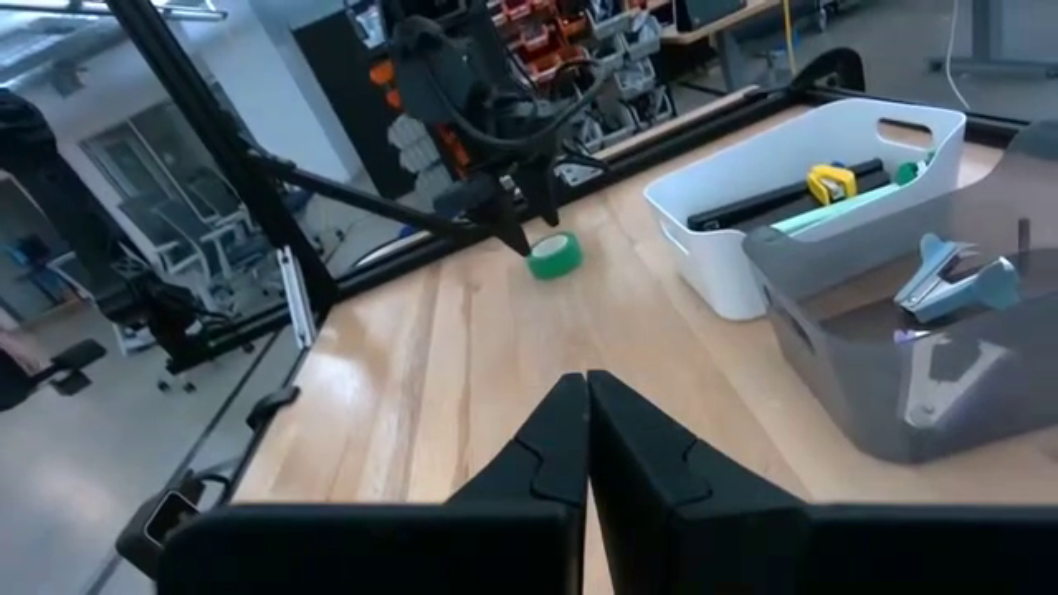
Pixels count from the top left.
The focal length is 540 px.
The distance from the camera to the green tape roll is 571 mm.
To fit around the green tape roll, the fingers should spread 59 mm.
